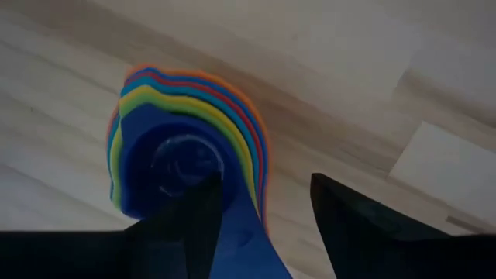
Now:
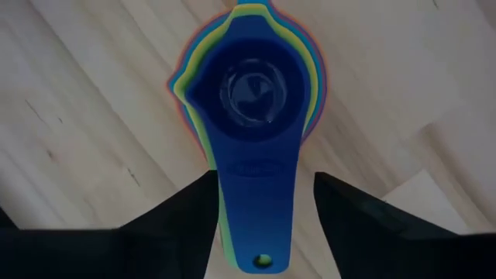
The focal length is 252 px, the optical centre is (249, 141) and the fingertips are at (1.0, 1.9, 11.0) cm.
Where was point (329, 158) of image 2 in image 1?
[317, 159]
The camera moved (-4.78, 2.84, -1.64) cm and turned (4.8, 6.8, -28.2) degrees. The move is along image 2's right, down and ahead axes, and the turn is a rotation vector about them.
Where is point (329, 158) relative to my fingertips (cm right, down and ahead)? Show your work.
Match in image 1: (317, 159)
Lens distortion: small
Corrected for the turn = (317, 159) rotated by (-4.8, -6.8, 28.2) degrees = (266, 202)
Disparity in x = 266 - 329 = -63 px
Pixels from centre = 266 - 249 = 17 px
Depth = (focal length × move right - pixels from centre × move ahead) / disparity = (252 × (-4.78) - 17 × (-1.64)) / (-63) = (-1204.56 - (-27.88)) / (-63) = -1176.68 / (-63) = 18.7 cm
Right of the camera = (x - centre x) × depth / focal length = (329 - 249) × 18.7 / 252 = 5.9 cm
Down from the camera = (y - centre y) × depth / focal length = (158 - 141) × 18.7 / 252 = 1.3 cm
From the fingertips = (right, down, depth) - fingertips = (5.9, 1.3, 18.7) - (1.0, 1.9, 11.0) = (4.9, -0.6, 7.7) cm
Between the fingers? no
